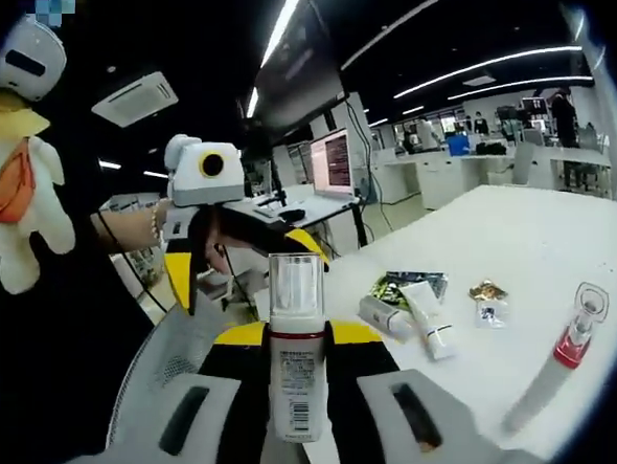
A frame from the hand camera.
Which one is farther, camera-wise: pixel column 340, row 236 or pixel column 318, row 294?
pixel column 340, row 236
Find the distance between pixel column 360, row 252 and the camera.
25.7 in
Depth of pixel column 433, row 145 from the viewer?
164.1 in
Give the depth of pixel column 409, row 346 relative to the camera.
10.9 in
Which would the camera see as farther away: pixel column 273, row 343 or pixel column 272, row 105?
pixel column 272, row 105
Find the distance between pixel column 318, row 294 and pixel column 409, row 346.
10.6 in
Kindly provide the distance between pixel column 272, row 105 and pixel column 273, row 343.
38.2 in
